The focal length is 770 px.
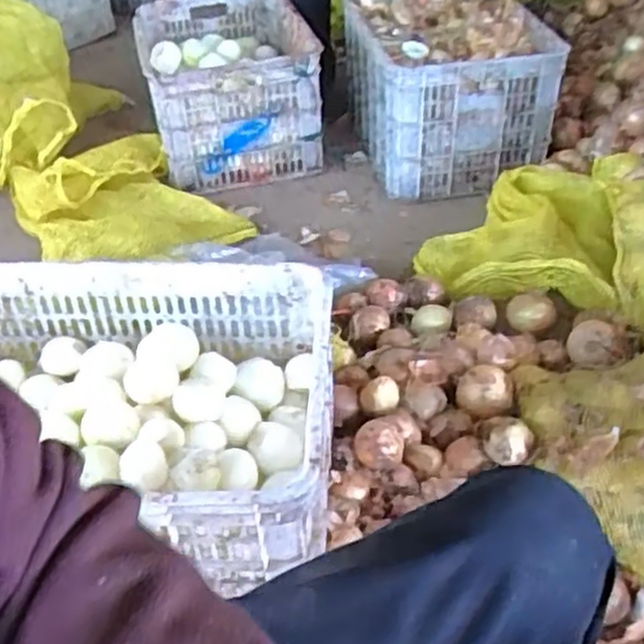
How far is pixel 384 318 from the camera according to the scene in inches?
46.91

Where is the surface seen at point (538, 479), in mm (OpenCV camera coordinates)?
(119, 86, 428)

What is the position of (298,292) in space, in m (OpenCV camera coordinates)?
(-0.028, -0.036, 0.955)

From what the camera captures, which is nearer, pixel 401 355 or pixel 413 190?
pixel 401 355

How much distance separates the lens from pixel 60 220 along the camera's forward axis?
1.42 m

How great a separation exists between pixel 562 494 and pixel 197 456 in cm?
49.9

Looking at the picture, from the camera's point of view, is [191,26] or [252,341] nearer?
[252,341]

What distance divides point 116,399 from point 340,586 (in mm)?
584

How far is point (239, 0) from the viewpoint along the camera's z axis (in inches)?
68.38

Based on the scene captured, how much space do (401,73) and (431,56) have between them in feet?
0.23

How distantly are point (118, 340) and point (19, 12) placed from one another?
116.5 cm

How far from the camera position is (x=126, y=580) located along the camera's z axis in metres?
0.26

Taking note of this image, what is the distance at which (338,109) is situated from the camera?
1.71 metres

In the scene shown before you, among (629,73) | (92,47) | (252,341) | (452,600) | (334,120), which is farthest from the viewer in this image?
(92,47)

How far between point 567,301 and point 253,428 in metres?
0.54

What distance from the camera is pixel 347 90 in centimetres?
167.4

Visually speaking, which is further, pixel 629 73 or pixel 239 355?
pixel 629 73

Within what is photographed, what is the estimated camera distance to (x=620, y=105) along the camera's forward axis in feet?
4.67

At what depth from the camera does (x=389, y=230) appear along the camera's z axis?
1.43 meters

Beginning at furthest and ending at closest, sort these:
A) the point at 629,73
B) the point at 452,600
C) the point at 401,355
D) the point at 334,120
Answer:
the point at 334,120, the point at 629,73, the point at 401,355, the point at 452,600

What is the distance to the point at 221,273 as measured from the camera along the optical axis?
957mm

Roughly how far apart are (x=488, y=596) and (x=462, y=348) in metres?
0.75

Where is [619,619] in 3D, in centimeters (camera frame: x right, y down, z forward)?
(31.6, 31.6, 83.0)
